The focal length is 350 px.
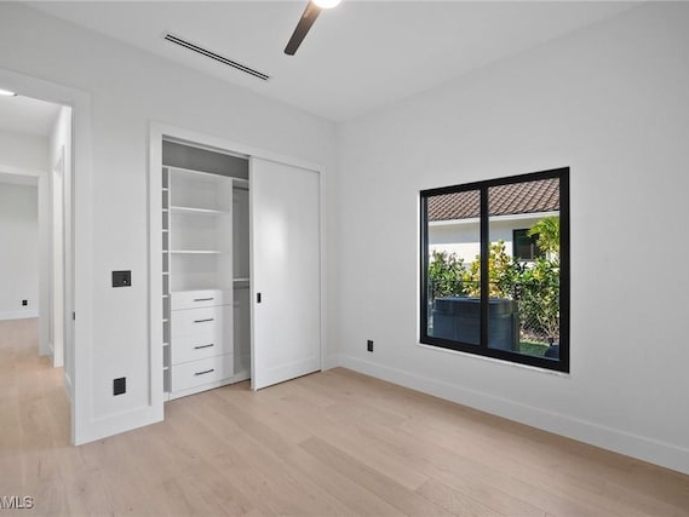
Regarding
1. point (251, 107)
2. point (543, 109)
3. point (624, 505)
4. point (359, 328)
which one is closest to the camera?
point (624, 505)

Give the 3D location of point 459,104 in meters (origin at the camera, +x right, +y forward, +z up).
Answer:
(1.02, 3.12, 1.37)

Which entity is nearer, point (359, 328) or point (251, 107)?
point (251, 107)

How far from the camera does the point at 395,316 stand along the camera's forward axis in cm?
363

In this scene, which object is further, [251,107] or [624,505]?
[251,107]

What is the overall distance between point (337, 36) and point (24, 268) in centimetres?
811

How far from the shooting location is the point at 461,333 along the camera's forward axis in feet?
10.7

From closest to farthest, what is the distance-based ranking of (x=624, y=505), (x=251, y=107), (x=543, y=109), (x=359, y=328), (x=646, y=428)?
1. (x=624, y=505)
2. (x=646, y=428)
3. (x=543, y=109)
4. (x=251, y=107)
5. (x=359, y=328)

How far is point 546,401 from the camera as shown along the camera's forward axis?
8.60 ft

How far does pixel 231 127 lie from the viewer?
321 cm

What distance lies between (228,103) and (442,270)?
8.45 ft

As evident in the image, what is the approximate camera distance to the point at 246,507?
1.77 metres

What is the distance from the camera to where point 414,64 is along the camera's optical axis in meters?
2.91

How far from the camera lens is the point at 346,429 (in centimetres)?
262

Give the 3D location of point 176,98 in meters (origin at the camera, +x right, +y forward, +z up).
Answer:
(-1.40, 2.84, 1.33)

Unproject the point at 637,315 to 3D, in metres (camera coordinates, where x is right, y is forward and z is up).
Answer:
(1.88, 2.28, -0.37)

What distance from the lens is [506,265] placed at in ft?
9.90

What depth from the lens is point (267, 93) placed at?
3414mm

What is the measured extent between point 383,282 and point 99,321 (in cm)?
253

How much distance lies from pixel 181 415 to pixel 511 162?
11.0ft

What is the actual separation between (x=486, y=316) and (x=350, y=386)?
149cm

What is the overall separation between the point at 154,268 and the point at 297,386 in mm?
1776

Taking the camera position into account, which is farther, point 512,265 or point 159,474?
point 512,265
